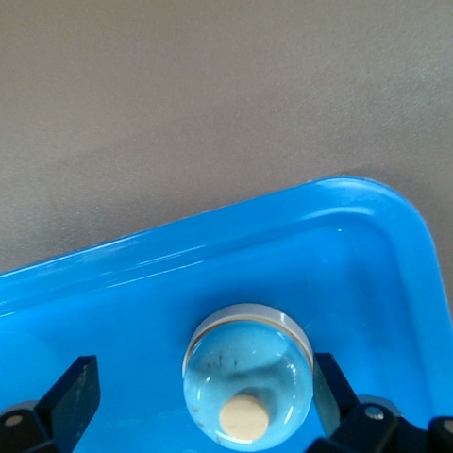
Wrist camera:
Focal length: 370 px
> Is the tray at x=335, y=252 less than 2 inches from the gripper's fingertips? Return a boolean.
false
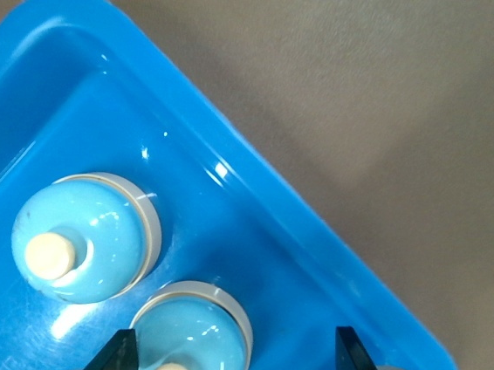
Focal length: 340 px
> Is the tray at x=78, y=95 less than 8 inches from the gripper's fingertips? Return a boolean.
true
